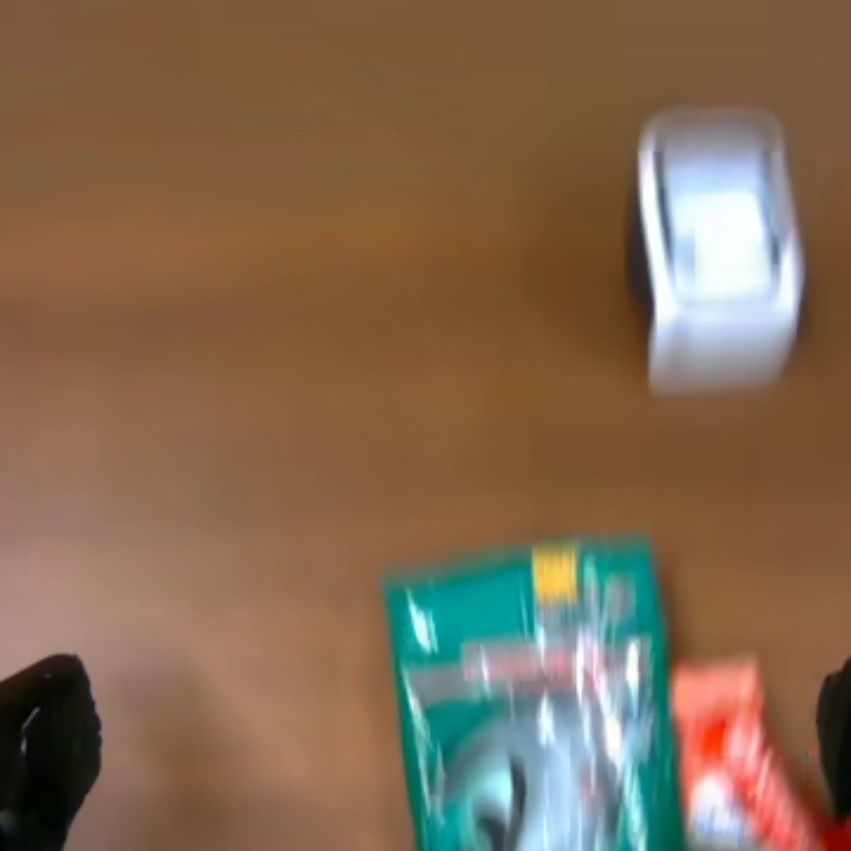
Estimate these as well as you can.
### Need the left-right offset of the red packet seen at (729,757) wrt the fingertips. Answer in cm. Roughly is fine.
I'd say 12 centimeters right.

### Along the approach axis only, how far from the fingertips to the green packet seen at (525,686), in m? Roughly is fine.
0.21 meters more.

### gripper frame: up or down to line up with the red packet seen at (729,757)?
It's down.

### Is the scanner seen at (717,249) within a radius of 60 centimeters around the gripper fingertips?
Yep

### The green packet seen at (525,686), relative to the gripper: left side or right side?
Confirmed: right.

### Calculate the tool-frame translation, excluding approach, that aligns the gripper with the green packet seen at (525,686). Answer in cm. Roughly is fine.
You'd move 3 centimeters right and 21 centimeters down.

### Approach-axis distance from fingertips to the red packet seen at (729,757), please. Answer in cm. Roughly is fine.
18 centimeters or so.

